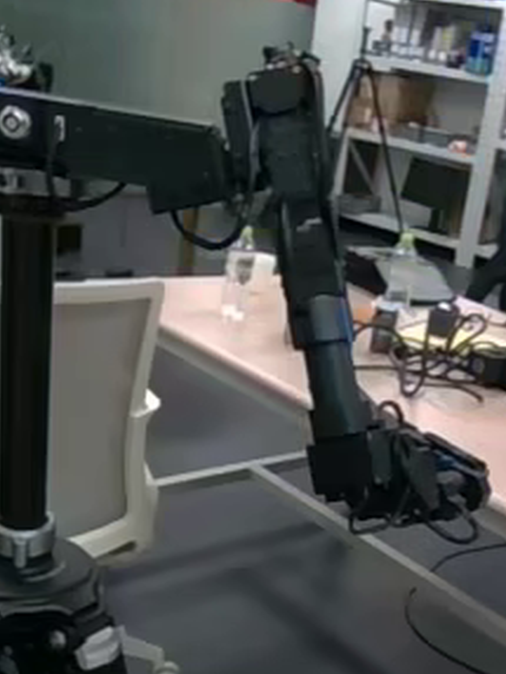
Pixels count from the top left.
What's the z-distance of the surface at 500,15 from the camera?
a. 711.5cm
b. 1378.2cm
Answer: a
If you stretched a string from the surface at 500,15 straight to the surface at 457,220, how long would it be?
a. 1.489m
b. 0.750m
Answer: a
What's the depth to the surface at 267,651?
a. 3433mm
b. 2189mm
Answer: b
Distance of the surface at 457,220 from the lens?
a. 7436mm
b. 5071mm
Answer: a
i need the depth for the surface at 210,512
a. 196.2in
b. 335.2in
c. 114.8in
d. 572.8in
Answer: c
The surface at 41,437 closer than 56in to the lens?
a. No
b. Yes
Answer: b
